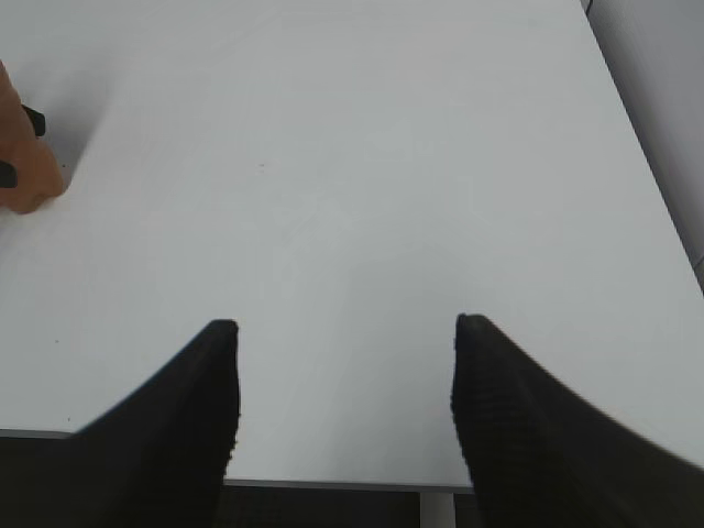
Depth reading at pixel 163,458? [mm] 73 millimetres.
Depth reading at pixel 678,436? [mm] 325 millimetres.
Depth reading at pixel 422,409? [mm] 334 millimetres.
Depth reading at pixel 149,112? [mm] 506 millimetres.
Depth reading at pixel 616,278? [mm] 390 millimetres.
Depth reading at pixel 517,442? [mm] 83 millimetres.
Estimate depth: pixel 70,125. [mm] 497 millimetres.
